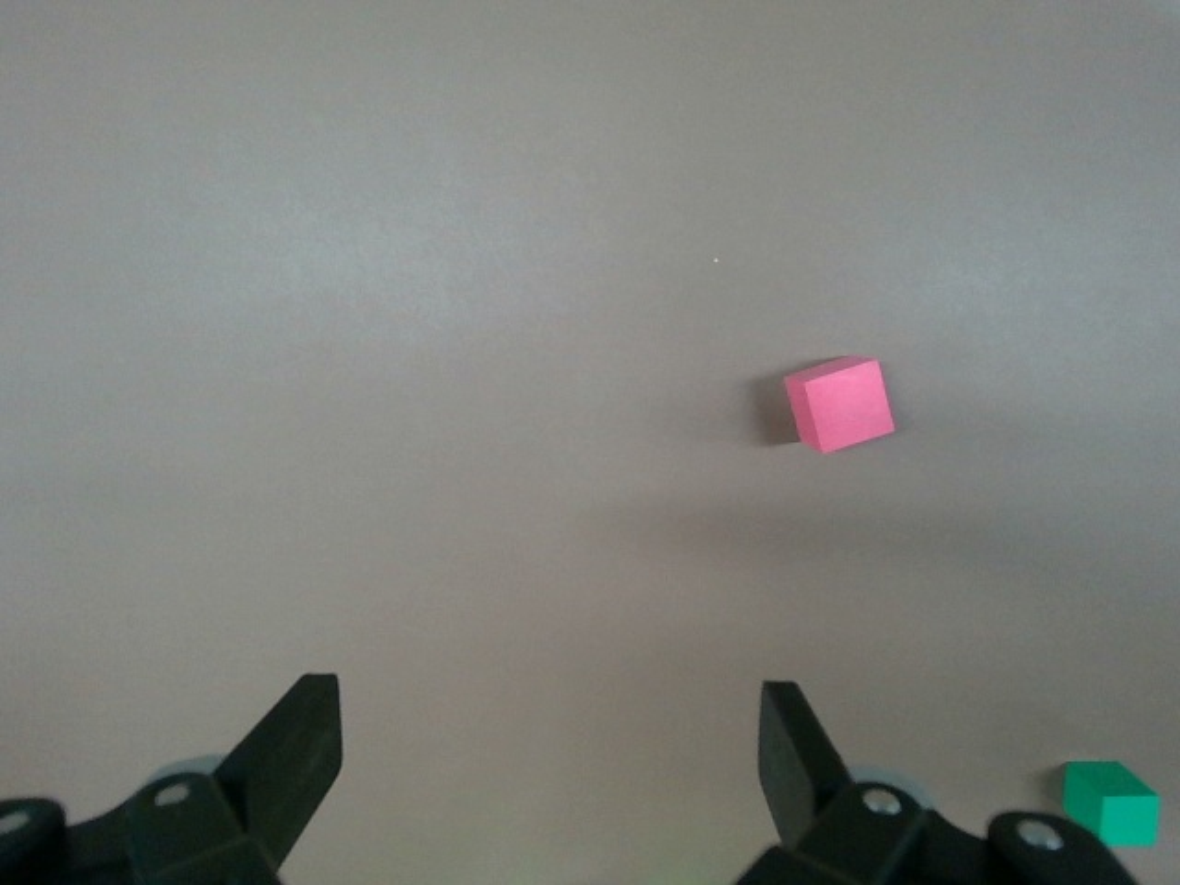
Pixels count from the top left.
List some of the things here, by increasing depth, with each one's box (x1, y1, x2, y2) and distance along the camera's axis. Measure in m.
1. pink cube: [784, 356, 894, 454]; 0.553 m
2. green cube: [1064, 761, 1160, 846]; 0.627 m

